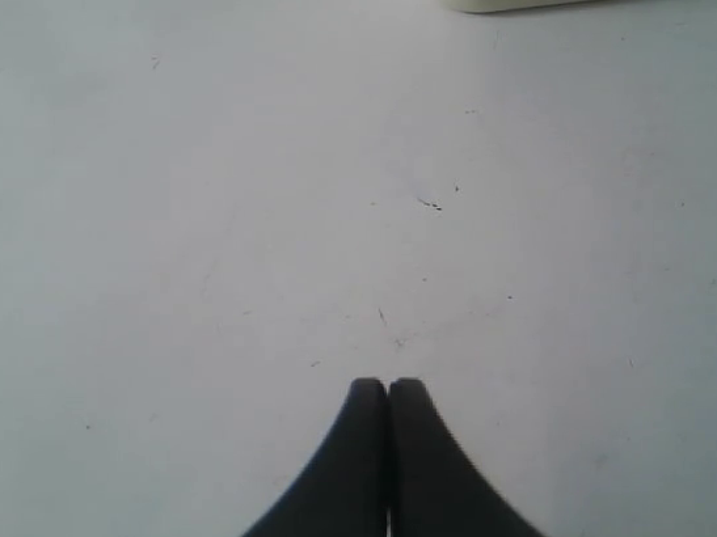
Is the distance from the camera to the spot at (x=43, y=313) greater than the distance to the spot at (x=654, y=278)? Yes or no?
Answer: yes
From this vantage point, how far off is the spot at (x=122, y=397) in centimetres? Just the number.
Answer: 26.6
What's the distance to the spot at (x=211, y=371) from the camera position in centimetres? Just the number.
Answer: 26.7
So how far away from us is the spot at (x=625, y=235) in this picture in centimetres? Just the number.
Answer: 27.6
